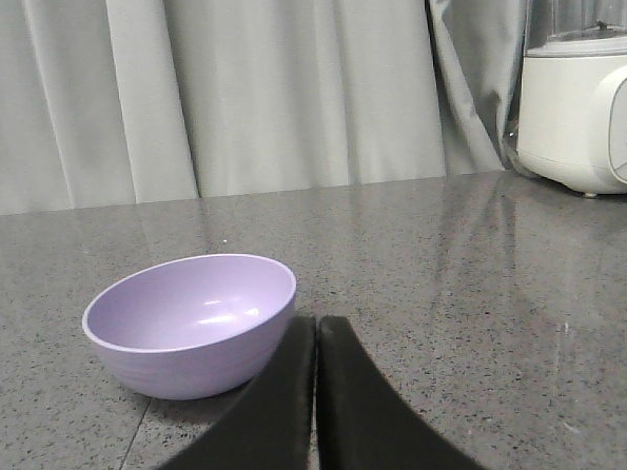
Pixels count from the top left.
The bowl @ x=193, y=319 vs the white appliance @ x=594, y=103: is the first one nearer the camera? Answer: Yes
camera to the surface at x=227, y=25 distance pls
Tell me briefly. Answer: The camera is separated from the surface at x=227, y=25 by 74.6cm.
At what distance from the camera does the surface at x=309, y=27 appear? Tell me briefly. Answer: The estimated depth of the surface at x=309, y=27 from the camera is 74.2cm.
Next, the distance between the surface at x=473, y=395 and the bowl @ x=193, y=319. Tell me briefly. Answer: Between the surface at x=473, y=395 and the bowl @ x=193, y=319, the distance is 20.1cm.
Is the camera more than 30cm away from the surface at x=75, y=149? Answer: Yes
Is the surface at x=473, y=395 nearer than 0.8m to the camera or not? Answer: Yes
